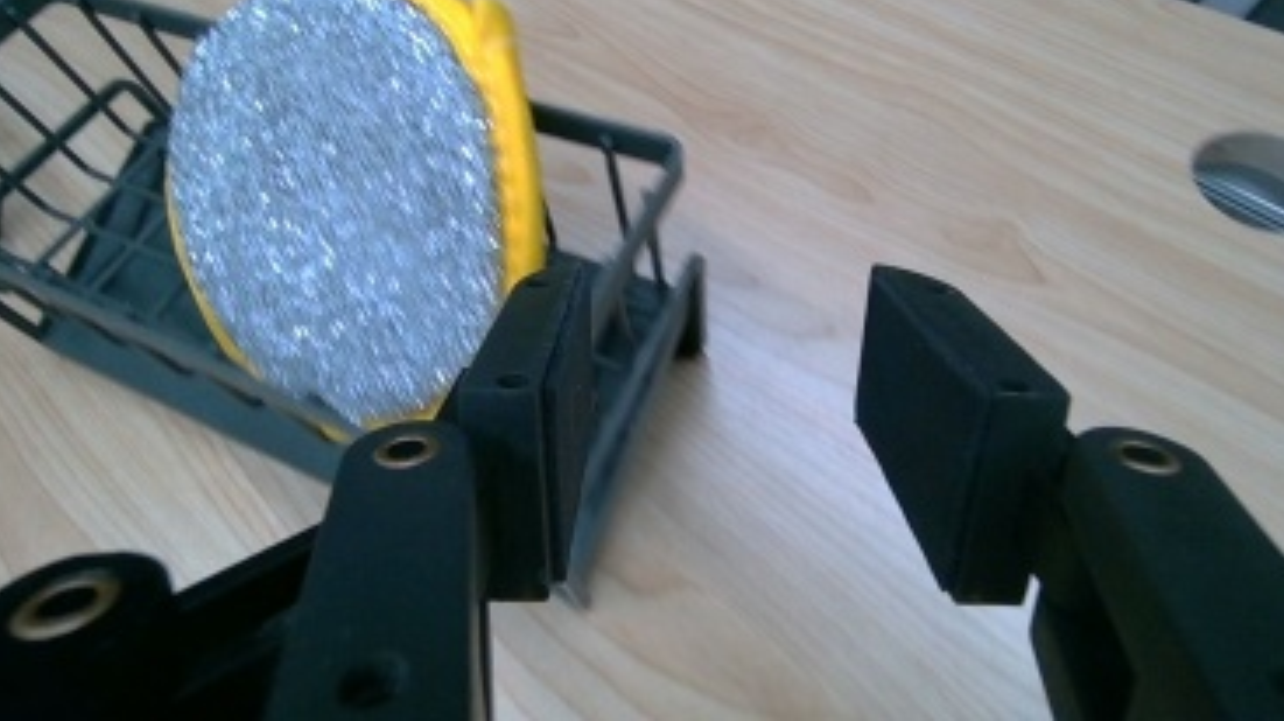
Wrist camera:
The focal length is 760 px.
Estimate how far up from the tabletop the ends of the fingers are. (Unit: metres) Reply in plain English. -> I'd estimate 0.133 m.
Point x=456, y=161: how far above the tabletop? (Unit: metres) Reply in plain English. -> Its height is 0.112 m.
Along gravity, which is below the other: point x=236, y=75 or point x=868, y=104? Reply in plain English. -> Point x=868, y=104 is lower.
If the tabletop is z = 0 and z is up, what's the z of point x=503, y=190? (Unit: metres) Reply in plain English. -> Its height is 0.108 m.
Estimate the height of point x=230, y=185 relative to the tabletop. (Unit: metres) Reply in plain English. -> It's 0.096 m up.
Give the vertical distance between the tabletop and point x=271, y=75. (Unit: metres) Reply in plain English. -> It's 0.118 m up.
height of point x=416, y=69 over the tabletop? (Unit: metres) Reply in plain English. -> It's 0.124 m up.
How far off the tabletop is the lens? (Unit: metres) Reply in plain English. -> It's 0.232 m up.
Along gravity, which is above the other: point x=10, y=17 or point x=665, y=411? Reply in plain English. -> Point x=10, y=17 is higher.
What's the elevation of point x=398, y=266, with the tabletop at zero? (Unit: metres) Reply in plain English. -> It's 0.092 m up.
